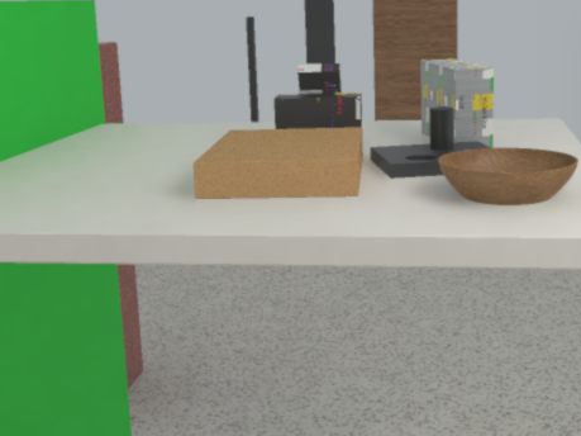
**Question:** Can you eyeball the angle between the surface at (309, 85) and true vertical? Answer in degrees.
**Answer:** 28°

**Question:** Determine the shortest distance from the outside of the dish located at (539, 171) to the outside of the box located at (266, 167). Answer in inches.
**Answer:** 3.2 in

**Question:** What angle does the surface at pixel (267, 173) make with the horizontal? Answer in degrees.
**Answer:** 90°

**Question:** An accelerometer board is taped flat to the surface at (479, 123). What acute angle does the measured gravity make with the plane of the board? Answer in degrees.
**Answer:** 0°

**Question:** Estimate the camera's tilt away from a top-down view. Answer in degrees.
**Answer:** 76°

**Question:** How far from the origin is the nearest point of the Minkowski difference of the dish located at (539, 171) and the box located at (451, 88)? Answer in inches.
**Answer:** 7.1 in

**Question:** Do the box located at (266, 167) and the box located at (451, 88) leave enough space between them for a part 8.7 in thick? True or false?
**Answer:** False

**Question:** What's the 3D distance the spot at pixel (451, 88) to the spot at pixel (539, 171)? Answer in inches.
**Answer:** 13.4 in

